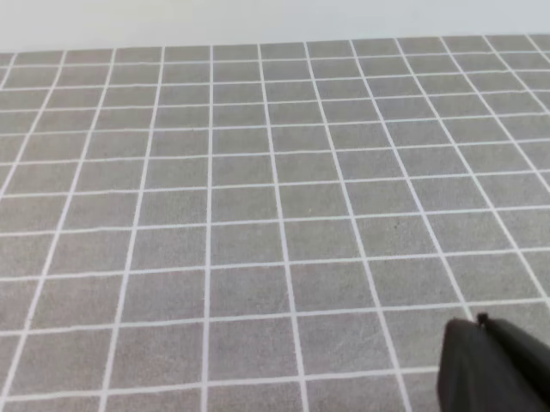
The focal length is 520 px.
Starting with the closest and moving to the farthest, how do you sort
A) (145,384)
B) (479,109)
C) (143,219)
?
(145,384), (143,219), (479,109)

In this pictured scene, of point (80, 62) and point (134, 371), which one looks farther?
point (80, 62)

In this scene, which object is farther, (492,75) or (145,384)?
(492,75)

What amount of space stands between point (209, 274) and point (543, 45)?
0.415 meters

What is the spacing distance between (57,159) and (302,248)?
16.1 centimetres

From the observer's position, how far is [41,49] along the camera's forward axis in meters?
0.417

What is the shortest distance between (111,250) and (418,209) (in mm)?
177

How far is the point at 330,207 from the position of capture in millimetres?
308

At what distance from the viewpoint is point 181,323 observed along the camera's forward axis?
0.243 meters

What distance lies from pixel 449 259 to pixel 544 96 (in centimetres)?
22.4

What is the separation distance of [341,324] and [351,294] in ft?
0.064

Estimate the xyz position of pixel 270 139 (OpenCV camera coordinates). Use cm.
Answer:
(0.3, -5.5, 35.4)

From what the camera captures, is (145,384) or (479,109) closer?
(145,384)

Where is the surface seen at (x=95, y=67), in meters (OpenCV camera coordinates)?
(-0.130, -0.118, 0.402)

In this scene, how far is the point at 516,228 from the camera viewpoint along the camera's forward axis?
0.308 meters

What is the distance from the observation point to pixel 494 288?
273mm

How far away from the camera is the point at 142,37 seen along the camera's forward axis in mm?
443

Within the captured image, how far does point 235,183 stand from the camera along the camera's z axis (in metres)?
0.317

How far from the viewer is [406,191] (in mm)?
324

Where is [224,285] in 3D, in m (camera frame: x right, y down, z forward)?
(-0.020, 0.032, 0.260)

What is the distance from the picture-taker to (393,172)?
0.337m

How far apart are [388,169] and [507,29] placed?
0.869 feet

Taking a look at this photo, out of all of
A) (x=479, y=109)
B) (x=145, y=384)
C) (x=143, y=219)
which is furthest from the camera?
(x=479, y=109)
